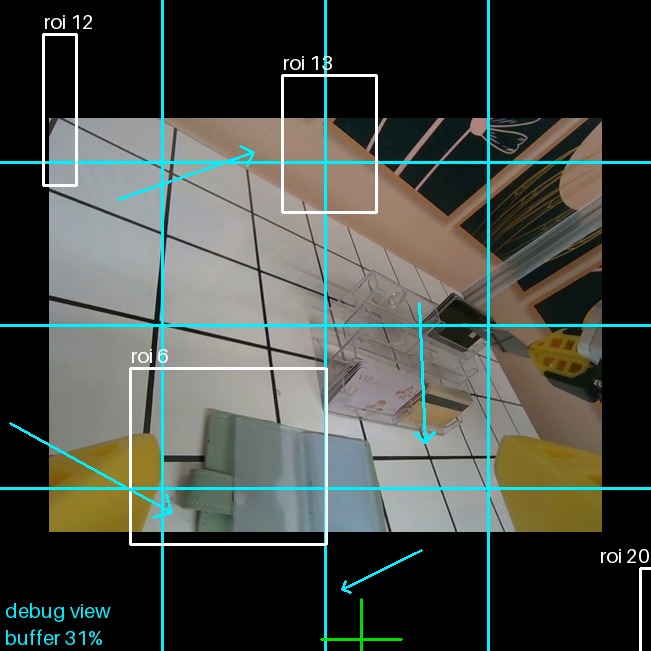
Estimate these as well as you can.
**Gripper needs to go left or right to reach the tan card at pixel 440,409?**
right

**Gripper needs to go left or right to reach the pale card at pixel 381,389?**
right

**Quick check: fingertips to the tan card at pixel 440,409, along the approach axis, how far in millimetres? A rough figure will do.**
238 millimeters

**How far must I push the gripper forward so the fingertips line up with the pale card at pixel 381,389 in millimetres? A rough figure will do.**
199 millimeters

